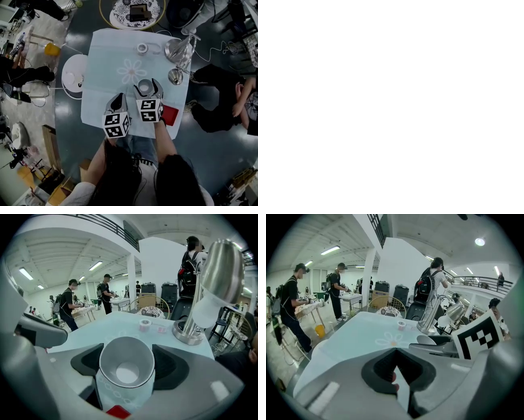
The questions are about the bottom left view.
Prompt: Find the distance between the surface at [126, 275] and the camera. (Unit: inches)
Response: Roughly 175.4 inches.

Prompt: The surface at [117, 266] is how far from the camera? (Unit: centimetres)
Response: I'd estimate 329.1 centimetres.

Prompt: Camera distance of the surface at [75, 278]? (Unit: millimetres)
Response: I'd say 3511 millimetres.

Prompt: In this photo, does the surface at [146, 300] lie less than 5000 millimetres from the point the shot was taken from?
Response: Yes.

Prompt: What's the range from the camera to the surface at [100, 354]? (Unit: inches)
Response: I'd estimate 2.8 inches.

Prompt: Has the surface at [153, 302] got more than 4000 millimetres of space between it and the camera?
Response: No.

